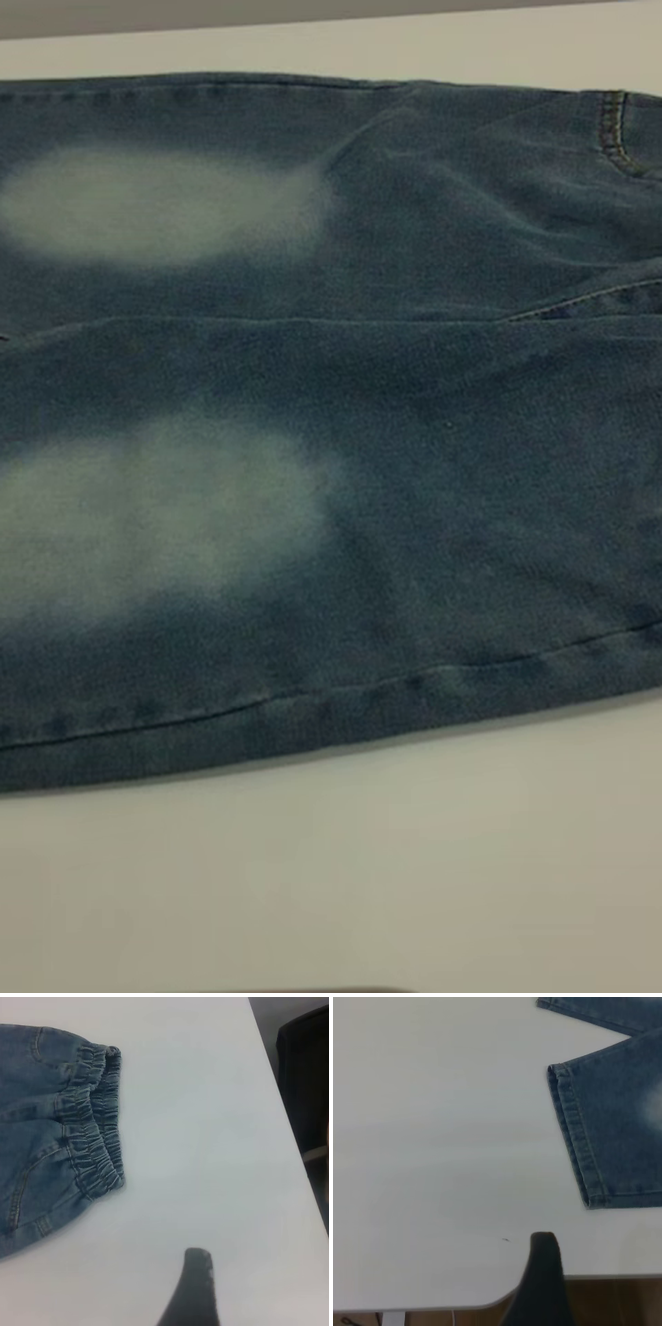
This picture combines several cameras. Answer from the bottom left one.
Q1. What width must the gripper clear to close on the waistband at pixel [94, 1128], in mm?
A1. about 73 millimeters

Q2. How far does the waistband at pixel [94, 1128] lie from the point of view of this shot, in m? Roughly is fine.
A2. about 0.53 meters

